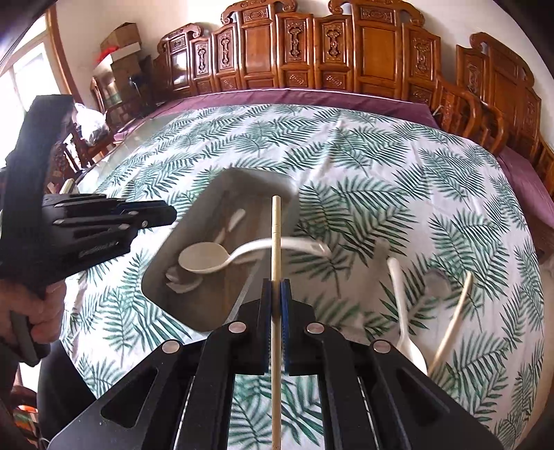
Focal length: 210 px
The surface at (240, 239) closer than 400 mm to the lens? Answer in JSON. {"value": true}
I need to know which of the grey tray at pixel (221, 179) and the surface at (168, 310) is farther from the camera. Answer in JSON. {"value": "grey tray at pixel (221, 179)"}
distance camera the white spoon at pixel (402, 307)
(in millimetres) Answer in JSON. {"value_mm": 184}
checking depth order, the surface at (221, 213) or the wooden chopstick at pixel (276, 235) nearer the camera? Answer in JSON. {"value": "wooden chopstick at pixel (276, 235)"}
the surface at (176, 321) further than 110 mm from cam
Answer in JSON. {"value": true}
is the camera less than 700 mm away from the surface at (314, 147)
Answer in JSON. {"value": true}
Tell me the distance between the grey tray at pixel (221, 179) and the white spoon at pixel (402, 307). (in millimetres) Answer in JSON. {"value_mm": 277}
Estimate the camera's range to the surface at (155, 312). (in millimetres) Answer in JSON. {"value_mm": 228}
